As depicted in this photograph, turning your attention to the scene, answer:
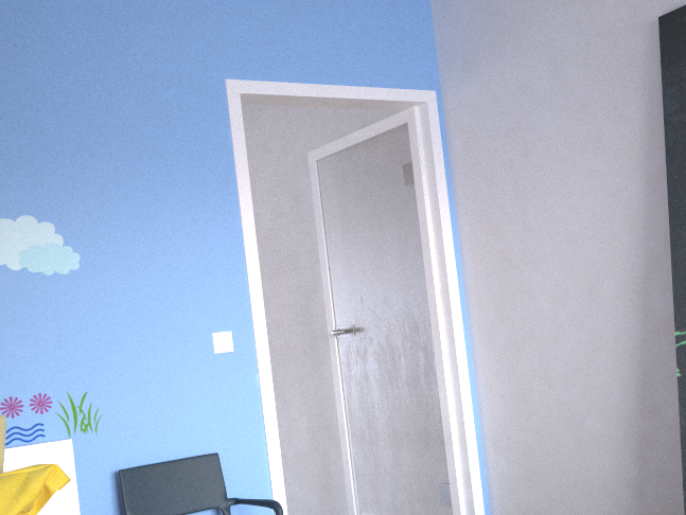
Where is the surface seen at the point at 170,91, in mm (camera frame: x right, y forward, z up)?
(-663, 3700, 634)

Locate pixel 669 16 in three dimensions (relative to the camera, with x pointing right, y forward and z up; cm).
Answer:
(110, 319, 81)

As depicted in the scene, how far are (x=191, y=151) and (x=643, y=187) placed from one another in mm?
1706

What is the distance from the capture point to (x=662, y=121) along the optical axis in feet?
10.7

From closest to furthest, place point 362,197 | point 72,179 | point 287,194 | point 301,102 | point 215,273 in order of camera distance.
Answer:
point 72,179, point 215,273, point 301,102, point 362,197, point 287,194

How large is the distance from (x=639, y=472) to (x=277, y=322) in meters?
2.99

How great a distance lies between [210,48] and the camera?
3.81 m

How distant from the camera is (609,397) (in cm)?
353

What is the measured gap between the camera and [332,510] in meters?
5.47

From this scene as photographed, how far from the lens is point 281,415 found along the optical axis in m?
5.98

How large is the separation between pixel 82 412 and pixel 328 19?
6.38ft

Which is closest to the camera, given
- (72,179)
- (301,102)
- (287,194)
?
(72,179)

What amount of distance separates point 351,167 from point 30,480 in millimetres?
2567

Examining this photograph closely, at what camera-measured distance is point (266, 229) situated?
601cm

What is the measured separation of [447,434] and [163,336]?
1.44 m

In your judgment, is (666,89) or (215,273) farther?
(215,273)

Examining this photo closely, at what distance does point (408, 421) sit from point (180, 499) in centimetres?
142

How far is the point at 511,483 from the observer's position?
4.05 m

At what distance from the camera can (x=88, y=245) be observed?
3457 millimetres

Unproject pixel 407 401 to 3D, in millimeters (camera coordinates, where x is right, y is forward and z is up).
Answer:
(312, 4491, -694)

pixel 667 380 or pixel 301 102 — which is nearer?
pixel 667 380

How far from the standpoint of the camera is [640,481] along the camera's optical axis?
3408mm

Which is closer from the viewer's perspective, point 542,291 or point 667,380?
point 667,380
